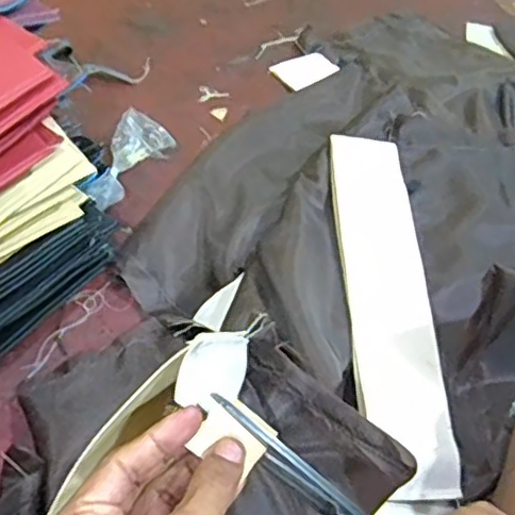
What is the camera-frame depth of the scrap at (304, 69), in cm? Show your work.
Edges: (268, 71), (339, 68)
Real span across the view: about 10.0 cm
Apparent span = sqrt((339 - 268)^2 + (71 - 68)^2) = 71 px
Focal length: about 670 px
Depth = focal length * real span / apparent span = 670 * 10.0 / 71 = 94.4 cm
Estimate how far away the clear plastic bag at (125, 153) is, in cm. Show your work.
Edges: (86, 194), (158, 122)
Real span across the view: about 12.1 cm
Apparent span = sqrt((158 - 86)^2 + (194 - 122)^2) = 102 px
Depth = focal length * real span / apparent span = 670 * 12.1 / 102 = 79.5 cm
